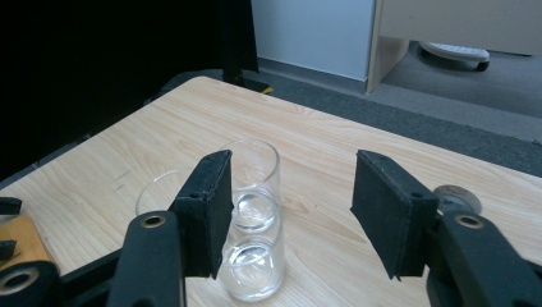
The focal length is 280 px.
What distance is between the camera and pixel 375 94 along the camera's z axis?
1.548 meters

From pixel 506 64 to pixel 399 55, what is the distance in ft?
1.891

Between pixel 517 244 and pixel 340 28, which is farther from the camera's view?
pixel 340 28

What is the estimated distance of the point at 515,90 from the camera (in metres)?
1.405

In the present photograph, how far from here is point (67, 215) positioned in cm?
37.1

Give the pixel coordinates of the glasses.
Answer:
[256,192]

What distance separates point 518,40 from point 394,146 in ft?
3.762

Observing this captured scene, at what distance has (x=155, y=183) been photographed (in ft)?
0.921

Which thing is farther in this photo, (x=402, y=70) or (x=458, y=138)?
(x=402, y=70)

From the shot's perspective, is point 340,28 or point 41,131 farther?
point 340,28

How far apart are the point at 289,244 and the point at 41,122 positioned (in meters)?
1.162

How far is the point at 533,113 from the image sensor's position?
126.7 centimetres

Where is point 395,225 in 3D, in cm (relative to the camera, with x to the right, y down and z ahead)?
(3.4, 1.9, 7.4)

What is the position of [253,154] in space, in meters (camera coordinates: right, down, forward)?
(-0.018, 0.001, 0.302)

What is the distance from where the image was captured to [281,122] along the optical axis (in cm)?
46.6

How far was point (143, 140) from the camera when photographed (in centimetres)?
47.7

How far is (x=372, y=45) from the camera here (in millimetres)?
1398

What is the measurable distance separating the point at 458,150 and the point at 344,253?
1146mm
